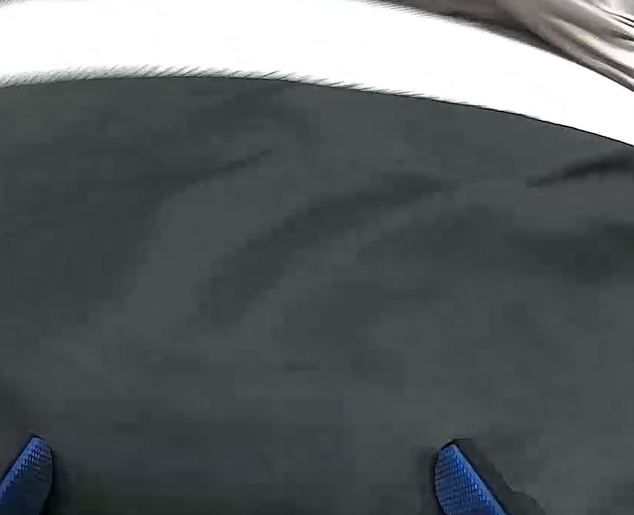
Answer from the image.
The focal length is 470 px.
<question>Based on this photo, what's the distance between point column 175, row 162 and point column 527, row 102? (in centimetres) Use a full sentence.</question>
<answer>From point column 175, row 162 to point column 527, row 102 it is 30 centimetres.</answer>
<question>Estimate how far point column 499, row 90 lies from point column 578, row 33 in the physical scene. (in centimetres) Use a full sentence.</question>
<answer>distance from point column 578, row 33 to point column 499, row 90 is roughly 23 centimetres</answer>
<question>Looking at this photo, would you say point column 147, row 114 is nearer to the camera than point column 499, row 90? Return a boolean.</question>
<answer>true</answer>
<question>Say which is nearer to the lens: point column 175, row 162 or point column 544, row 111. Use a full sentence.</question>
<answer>Of point column 175, row 162 and point column 544, row 111, the shallower in depth is point column 175, row 162.</answer>
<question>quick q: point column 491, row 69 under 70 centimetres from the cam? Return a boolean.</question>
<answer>true</answer>
